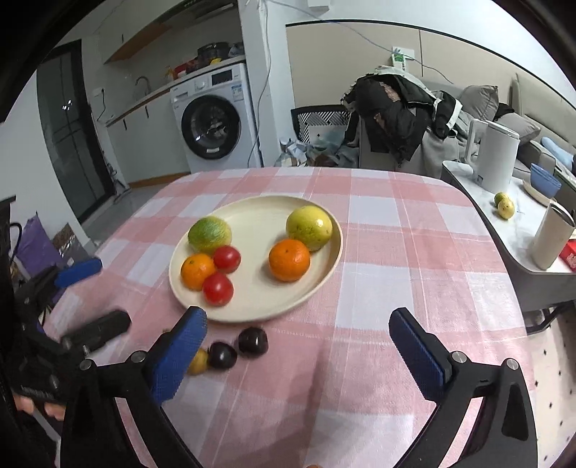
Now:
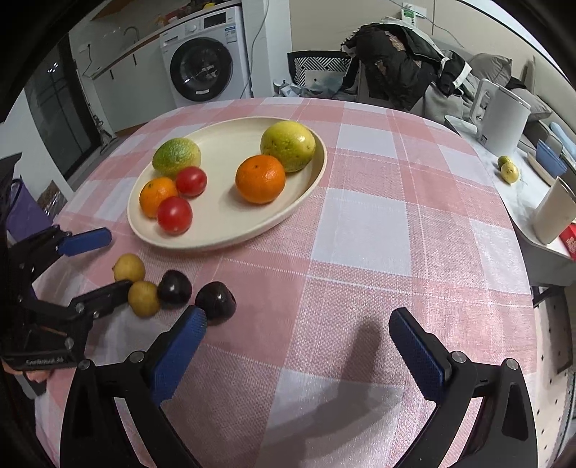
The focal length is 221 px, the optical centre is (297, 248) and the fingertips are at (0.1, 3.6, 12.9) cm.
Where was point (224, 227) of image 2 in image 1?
[261, 301]
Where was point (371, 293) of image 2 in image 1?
[384, 349]
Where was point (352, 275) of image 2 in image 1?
[369, 335]
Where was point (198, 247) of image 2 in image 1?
[243, 321]
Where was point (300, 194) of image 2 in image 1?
[324, 272]
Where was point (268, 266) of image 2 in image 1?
[301, 333]
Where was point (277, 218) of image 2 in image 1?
[307, 296]
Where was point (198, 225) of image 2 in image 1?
[238, 297]
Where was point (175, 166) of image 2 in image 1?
[211, 244]
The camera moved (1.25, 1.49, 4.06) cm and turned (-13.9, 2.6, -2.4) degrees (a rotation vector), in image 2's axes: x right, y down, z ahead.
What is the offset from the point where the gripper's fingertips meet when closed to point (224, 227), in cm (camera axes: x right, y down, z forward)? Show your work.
Same point in image 1: (261, 301)
Lens distortion: small
Without the rotation = (261, 301) rotated by (13.9, -2.6, 2.4) degrees = (251, 245)
Disparity in x = 251 − 224 = 27 px
Pixels from centre = 251 − 297 = -46 px
Depth = (focal length × move right − pixels from centre × move ahead) / disparity = (221 × 1.25 − (-46) × 4.06) / 27 = (276.25 − (-186.76)) / 27 = 463.01 / 27 = 17.1 cm
Right of the camera ≈ -5.9 cm
Down from the camera ≈ -1.7 cm
From the fingertips = (right, down, depth) − fingertips = (-5.9, -1.7, 17.1) − (0.1, 3.6, 12.9) = (-6.0, -5.3, 4.2) cm
Between the fingers? no
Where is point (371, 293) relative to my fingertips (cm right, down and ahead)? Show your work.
Same point in image 1: (384, 349)
Lens distortion: too large to triangulate
Estimated depth ≈ 13.4 cm
Right of the camera ≈ 4.7 cm
Down from the camera ≈ 2.9 cm
From the fingertips = (right, down, depth) − fingertips = (4.7, 2.9, 13.4) − (0.1, 3.6, 12.9) = (4.6, -0.7, 0.5) cm
Between the fingers? maybe
